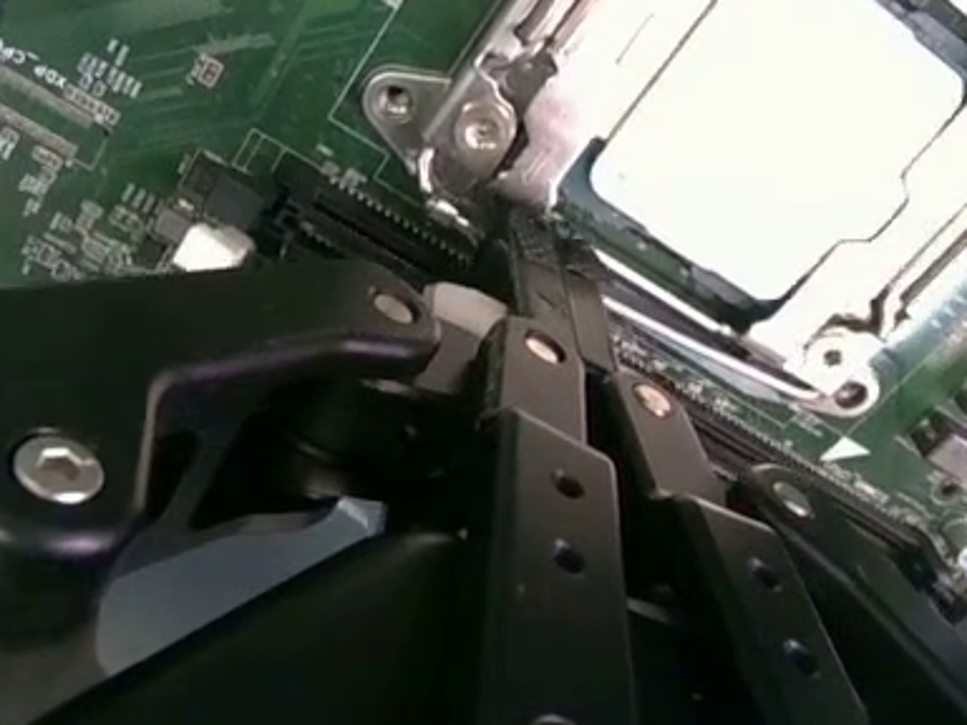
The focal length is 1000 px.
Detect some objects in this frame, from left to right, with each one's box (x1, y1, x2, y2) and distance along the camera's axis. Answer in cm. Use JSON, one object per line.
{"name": "silver screw", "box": [13, 433, 106, 506], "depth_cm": 7.0}
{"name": "silver screw", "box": [453, 101, 516, 154], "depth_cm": 14.5}

